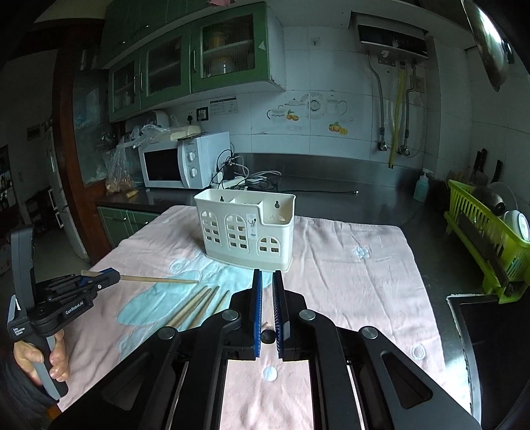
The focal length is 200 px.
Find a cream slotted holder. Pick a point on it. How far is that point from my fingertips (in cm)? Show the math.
Where the fingertips would meet: at (265, 281), depth ≈ 12.9 cm
Cream slotted holder: at (247, 227), depth ≈ 37.1 cm
Forward = object depth - fingertip depth = 37.1 - 12.9 = 24.2 cm
Right of the fingertips ≈ -3.1 cm
Down from the fingertips ≈ -3.2 cm
Distance = √(forward² + right² + down²) = √(24.2² + (-3.1)² + (-3.2)²) = 24.6 cm
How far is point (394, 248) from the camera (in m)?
0.441
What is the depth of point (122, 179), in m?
1.021
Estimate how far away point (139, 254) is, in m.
0.457
